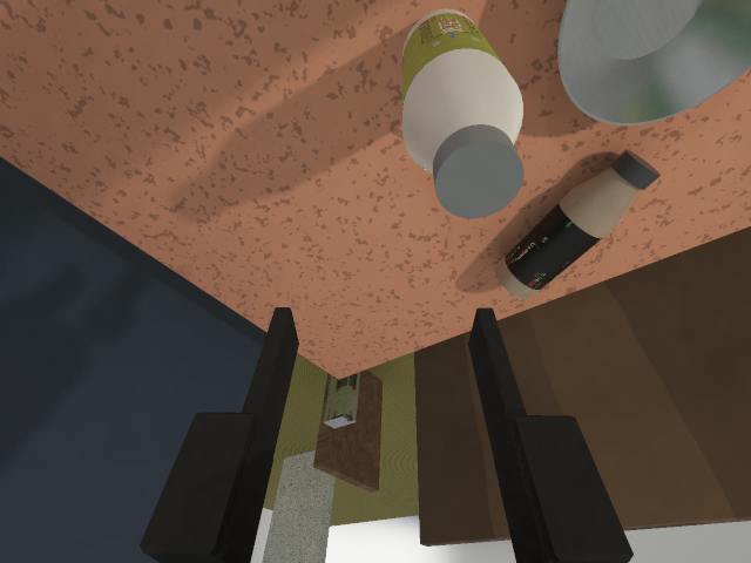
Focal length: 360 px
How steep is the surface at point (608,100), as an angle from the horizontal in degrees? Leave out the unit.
51
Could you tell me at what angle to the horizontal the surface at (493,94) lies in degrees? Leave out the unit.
68
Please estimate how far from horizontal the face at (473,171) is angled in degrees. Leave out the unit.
0
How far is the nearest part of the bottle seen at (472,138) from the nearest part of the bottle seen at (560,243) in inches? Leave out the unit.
4.6
